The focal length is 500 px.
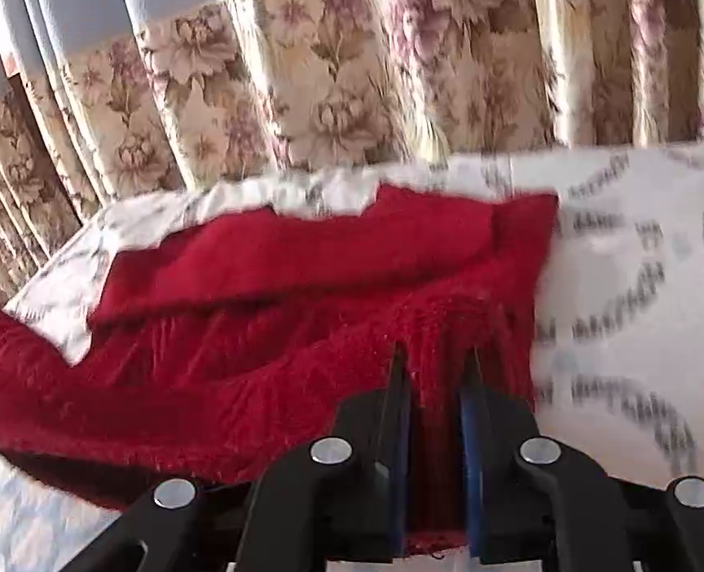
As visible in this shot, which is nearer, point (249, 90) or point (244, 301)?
point (244, 301)

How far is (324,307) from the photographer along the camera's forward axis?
1.269 ft

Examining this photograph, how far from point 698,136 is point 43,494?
0.850m

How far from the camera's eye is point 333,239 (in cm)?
43.2

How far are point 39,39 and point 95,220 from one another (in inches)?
17.29

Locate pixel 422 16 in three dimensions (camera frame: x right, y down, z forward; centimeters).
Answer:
(8.1, -33.7, 56.4)

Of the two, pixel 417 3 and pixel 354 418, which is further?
pixel 417 3

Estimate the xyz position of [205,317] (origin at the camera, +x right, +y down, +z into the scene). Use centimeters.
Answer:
(-12.3, 2.8, 41.1)

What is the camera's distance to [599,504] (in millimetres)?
62

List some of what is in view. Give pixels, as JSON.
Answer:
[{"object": "sweater", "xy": [295, 361]}]

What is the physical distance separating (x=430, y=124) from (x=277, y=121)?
0.776 feet

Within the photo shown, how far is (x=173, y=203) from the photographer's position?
2.276 ft

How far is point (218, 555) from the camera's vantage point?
2.79 inches

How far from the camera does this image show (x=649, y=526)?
0.062 m

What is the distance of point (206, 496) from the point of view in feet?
0.244

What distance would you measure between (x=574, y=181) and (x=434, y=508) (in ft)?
1.453

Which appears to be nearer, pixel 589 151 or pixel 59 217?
pixel 589 151

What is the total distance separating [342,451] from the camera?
8.0 cm
